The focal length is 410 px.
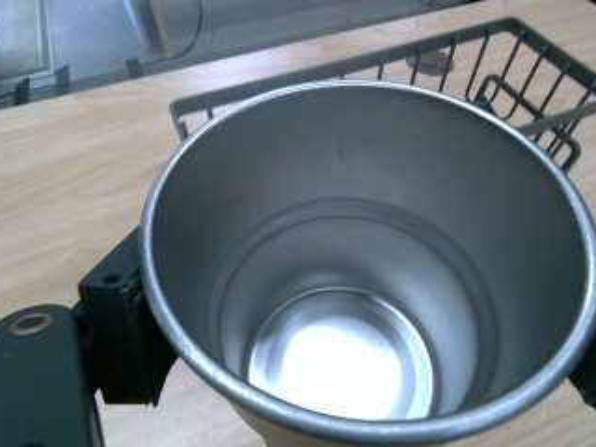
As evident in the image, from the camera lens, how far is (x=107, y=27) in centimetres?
171.0

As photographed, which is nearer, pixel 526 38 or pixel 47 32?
pixel 526 38

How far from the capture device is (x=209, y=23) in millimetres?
1700

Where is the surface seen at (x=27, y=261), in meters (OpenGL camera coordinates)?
(-0.188, -0.027, -0.284)

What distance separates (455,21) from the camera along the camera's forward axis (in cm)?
45.8

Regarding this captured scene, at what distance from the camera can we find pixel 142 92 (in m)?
0.391

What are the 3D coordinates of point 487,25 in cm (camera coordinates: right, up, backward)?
(12.2, 12.8, -25.6)

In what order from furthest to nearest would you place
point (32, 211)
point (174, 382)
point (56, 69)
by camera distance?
point (56, 69), point (32, 211), point (174, 382)

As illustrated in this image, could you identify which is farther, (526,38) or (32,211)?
(32,211)

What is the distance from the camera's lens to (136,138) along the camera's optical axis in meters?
0.354

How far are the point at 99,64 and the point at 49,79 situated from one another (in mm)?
183

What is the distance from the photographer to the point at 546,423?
215 mm

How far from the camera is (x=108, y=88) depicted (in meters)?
0.396

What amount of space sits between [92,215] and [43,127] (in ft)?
0.399

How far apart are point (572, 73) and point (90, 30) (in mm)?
1919

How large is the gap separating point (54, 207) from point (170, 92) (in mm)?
152

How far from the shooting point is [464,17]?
1.520 feet

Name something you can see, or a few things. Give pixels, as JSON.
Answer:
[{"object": "steel cup", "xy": [371, 270]}]
